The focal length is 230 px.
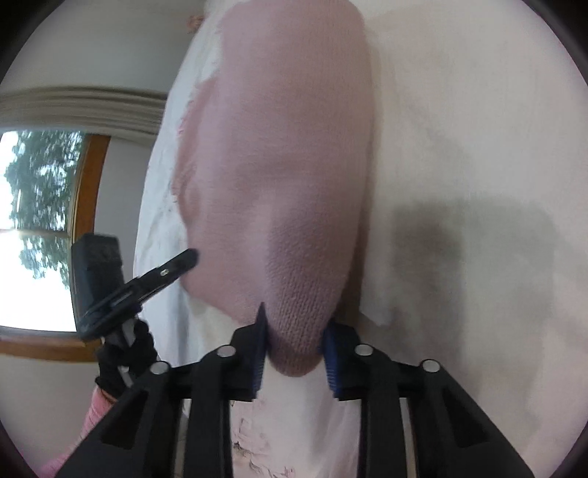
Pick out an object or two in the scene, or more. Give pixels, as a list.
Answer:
- window (33, 220)

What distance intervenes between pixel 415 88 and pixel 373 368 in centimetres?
13.3

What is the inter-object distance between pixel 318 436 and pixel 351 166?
177mm

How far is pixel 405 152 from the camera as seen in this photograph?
93mm

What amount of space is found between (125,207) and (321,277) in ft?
4.447

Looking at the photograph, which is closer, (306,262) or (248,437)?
(306,262)

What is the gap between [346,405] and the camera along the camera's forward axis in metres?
0.108

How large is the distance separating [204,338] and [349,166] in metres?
0.258

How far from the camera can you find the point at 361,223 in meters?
0.117

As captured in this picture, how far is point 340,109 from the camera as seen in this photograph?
4.10 inches

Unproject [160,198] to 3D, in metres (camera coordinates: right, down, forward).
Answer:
(-0.336, -0.127, 0.484)

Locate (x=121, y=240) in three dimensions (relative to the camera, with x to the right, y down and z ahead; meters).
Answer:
(-0.991, -0.052, 1.012)

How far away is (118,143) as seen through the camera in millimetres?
884

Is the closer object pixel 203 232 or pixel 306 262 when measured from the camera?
pixel 306 262

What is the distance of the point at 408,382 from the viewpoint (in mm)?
58

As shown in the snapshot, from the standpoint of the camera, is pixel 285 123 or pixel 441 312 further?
pixel 285 123

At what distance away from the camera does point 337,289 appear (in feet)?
0.329

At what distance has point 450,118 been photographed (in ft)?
0.240
